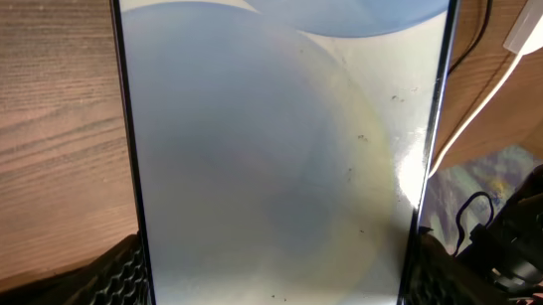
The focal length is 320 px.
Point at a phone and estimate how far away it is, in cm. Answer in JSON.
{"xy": [283, 54], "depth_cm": 7.6}
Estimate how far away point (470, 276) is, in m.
0.070
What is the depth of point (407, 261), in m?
0.094
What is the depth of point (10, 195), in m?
0.246
